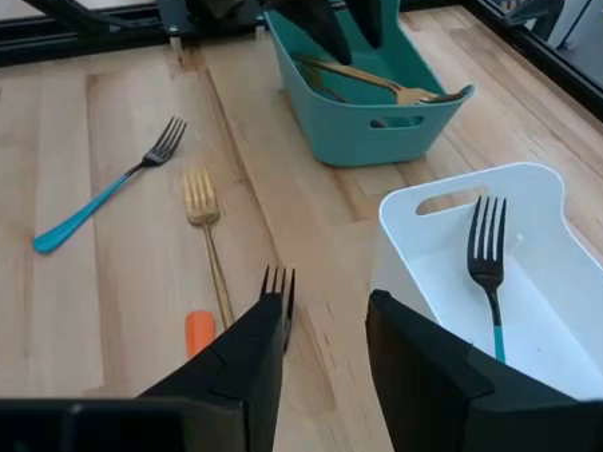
Q: What's the distance from the claw tips to the teal handle at (499, 343)?
(1) 539mm
(2) 840mm
(3) 221mm
(4) 345mm
A: 3
Q: What's the distance from the claw tips to the gold-headed fork at (205, 222)?
(1) 846mm
(2) 267mm
(3) 475mm
A: 2
